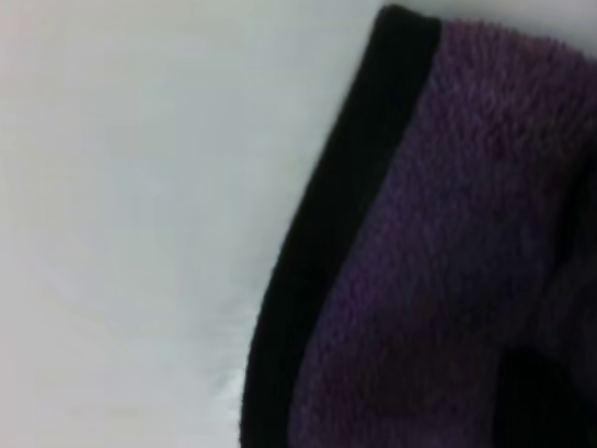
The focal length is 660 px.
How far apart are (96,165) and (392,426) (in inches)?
2.89

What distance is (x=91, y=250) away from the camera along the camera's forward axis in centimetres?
13.2

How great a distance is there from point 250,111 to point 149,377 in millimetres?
59

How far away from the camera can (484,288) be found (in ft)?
0.379

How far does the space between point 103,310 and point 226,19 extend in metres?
0.062

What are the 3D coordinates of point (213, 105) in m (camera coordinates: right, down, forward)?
(-0.016, -0.022, 0.121)

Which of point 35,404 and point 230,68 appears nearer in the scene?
point 230,68

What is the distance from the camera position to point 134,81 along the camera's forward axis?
4.80 inches

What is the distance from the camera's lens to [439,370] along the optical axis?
120mm

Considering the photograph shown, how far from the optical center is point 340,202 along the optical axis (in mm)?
118

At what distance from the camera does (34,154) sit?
0.128 meters

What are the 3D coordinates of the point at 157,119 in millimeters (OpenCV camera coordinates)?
(-26, -19, 123)

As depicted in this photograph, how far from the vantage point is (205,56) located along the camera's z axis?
119mm

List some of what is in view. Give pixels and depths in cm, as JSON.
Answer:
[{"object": "white table", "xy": [108, 200], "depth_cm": 12.9}]

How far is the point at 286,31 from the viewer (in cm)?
11.6

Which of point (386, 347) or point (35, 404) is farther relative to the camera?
point (35, 404)

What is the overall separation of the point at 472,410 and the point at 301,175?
53mm
